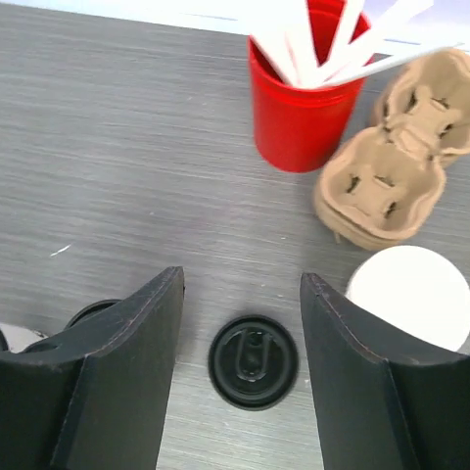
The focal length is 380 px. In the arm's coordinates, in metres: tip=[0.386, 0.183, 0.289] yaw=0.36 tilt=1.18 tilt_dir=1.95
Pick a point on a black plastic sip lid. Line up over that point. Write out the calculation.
Black plastic sip lid: at (253, 354)
Spot straight below the gripper: (257, 326)
Gap right in the picture ≈ -0.004 m
Gap up in the picture ≈ -0.026 m
Picture right, in the arm's axes = (cos(yaw), sin(yaw)) = (cos(0.36), sin(0.36)) = (0.936, 0.352)
Picture up, in the arm's axes = (-sin(yaw), cos(yaw)) = (-0.352, 0.936)
Move = gap right × picture right + gap up × picture up = -0.004 × (0.936, 0.352) + (-0.026) × (-0.352, 0.936) = (0.005, -0.026) m
New position = tip + move = (0.386, 0.183) + (0.005, -0.026) = (0.391, 0.157) m
Distance to move = √(0.005² + (-0.026)²) = 0.026 m
Lined up already (within 0.02 m)? 0.026 ≥ 0.02, so no
